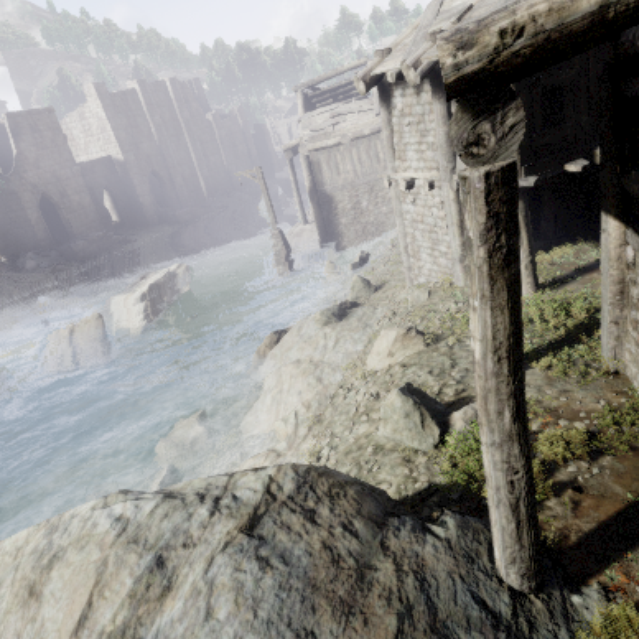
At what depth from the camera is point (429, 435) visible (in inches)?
307

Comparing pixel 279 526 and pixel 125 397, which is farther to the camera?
pixel 125 397

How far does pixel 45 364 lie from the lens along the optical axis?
24888 millimetres

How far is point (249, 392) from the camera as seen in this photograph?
50.7ft

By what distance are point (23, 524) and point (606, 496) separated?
1313 centimetres

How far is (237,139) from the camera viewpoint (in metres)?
64.4

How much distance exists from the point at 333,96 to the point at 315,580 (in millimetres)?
34118

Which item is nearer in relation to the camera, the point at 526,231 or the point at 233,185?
the point at 526,231

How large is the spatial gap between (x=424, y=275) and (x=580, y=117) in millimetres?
6242

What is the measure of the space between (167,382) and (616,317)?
15.4m

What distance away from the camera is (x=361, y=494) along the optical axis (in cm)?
568

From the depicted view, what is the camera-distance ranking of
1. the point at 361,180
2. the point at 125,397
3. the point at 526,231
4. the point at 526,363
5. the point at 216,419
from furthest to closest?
the point at 361,180 > the point at 125,397 > the point at 216,419 > the point at 526,231 > the point at 526,363

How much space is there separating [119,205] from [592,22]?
172ft

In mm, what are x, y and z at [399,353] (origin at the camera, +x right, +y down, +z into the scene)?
(1799, 724, 11441)

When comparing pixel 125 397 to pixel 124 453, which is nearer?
pixel 124 453

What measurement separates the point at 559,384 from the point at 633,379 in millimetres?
1149

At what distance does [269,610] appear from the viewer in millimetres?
4344

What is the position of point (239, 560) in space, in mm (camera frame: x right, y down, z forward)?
(-648, 2057, 4722)

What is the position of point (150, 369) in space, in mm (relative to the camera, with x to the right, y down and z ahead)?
(-6282, 1876, 21386)

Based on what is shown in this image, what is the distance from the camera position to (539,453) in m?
6.99

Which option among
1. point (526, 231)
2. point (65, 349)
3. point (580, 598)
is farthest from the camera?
point (65, 349)

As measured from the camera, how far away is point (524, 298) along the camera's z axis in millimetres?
11992

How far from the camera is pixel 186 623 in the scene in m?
4.33
